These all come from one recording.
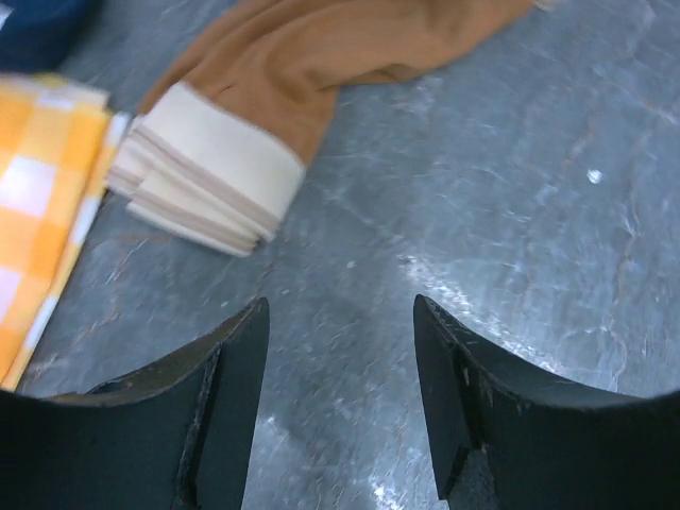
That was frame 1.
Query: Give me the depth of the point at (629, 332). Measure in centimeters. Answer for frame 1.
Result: 20.5 cm
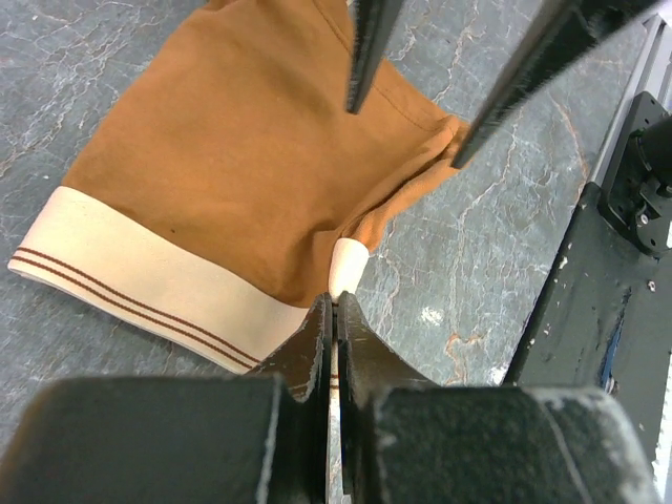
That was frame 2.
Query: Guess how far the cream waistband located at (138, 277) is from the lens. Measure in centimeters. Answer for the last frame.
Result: 16.0 cm
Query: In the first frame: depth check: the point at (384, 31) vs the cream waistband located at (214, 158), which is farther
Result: the point at (384, 31)
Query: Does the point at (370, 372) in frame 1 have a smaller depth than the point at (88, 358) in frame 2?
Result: nope
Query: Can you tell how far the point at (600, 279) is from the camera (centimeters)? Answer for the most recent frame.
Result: 29.9 cm
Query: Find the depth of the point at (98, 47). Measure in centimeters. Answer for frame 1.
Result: 21.1 cm
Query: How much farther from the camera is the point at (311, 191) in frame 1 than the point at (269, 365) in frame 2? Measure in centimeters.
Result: 12.2 cm
